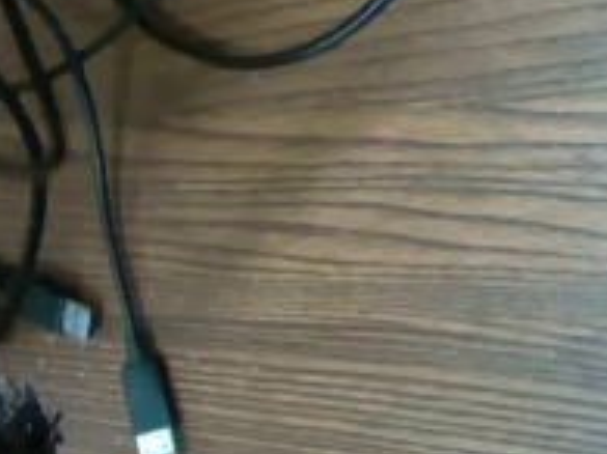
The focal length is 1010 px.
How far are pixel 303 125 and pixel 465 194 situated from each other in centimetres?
6.5

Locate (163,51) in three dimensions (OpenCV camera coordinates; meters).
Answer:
(-0.049, -0.065, 0.387)

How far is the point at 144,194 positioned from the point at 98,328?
2.22 inches

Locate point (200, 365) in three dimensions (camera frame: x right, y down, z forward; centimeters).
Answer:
(-3.4, 4.9, 39.2)

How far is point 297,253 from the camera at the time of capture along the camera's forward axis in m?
0.36

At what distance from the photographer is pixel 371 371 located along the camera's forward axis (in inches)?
13.82

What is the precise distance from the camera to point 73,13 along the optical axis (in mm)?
410

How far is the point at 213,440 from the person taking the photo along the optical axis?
39.2 cm

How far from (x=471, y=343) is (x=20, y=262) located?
0.638ft

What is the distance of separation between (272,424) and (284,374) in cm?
1.9

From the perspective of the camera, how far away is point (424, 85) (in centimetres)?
32.9

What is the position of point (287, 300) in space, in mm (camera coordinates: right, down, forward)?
(-3, 25, 368)

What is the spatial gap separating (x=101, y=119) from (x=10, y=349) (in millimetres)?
102

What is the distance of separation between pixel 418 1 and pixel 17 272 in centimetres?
20.3

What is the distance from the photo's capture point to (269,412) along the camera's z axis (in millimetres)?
377

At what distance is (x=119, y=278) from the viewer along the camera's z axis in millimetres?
407

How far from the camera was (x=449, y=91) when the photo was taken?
0.32 metres

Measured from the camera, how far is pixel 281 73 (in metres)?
0.36
